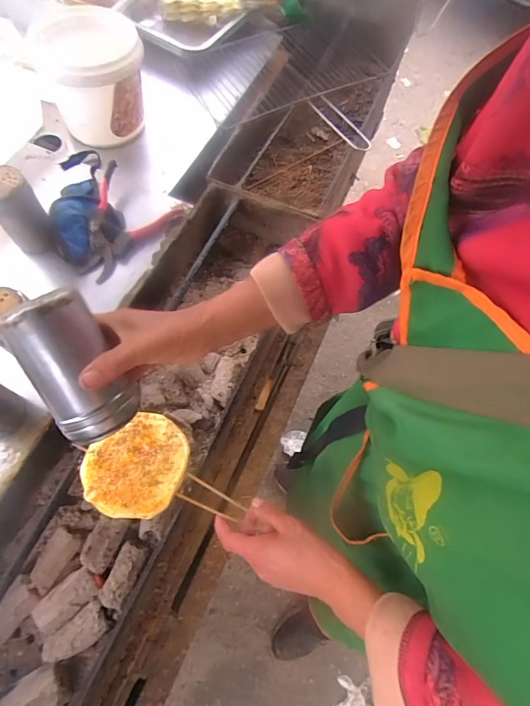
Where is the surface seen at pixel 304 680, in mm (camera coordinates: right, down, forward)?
(99, 845, 1041)

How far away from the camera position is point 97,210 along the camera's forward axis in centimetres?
60.5

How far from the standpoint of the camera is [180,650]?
63.5cm

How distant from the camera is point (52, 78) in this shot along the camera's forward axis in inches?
27.62

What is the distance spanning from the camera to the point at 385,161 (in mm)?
1810

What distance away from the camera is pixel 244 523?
0.467m

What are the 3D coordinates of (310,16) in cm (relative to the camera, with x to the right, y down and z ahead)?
(10.2, -76.1, 89.2)

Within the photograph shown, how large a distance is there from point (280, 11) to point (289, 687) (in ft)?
5.338

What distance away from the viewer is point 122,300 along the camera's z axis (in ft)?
1.927

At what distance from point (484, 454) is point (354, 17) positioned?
1041 mm

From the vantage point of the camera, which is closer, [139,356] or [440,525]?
[440,525]

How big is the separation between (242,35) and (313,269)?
2.514 feet

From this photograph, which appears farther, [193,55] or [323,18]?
[323,18]

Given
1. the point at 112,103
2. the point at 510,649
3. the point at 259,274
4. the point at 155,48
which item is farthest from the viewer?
the point at 155,48

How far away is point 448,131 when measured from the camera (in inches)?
9.29

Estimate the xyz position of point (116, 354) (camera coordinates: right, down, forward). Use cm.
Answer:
(-12.2, 0.1, 32.2)

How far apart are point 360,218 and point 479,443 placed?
0.735 ft

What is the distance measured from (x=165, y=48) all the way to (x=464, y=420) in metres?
0.895

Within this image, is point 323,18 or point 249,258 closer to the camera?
point 249,258

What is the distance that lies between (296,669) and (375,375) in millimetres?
1051

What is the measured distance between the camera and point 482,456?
0.199m

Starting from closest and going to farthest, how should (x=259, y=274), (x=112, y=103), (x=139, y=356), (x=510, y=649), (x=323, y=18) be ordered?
(x=510, y=649) < (x=139, y=356) < (x=259, y=274) < (x=112, y=103) < (x=323, y=18)

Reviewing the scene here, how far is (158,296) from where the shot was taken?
63.2 centimetres
